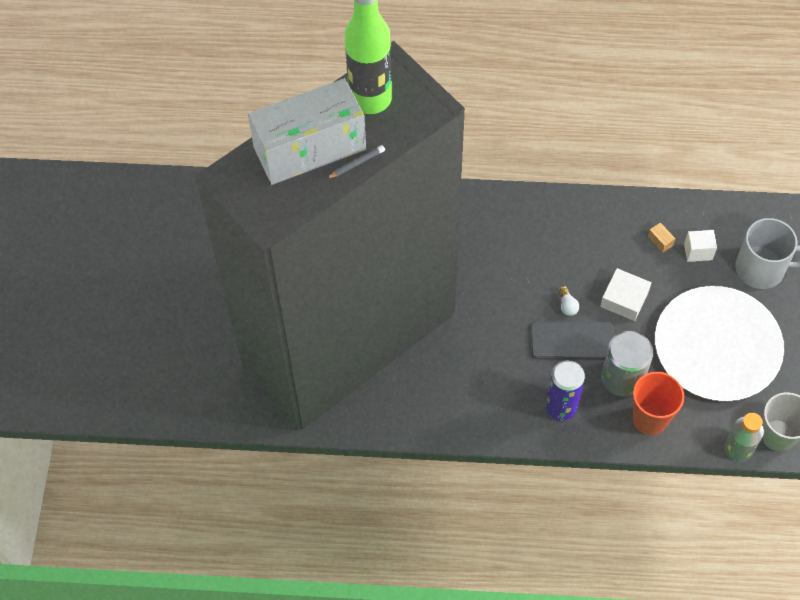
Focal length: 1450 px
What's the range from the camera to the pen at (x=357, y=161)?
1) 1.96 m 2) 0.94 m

1

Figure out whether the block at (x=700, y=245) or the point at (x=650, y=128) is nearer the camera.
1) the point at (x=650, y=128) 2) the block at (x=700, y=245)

2

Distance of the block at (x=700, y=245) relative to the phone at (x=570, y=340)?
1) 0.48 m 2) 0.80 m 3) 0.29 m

3

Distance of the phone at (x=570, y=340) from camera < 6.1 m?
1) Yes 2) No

1

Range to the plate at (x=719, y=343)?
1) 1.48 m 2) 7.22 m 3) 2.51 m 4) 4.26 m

3

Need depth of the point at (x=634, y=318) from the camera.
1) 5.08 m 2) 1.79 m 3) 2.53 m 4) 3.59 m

3

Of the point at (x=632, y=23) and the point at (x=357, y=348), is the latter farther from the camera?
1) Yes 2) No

2

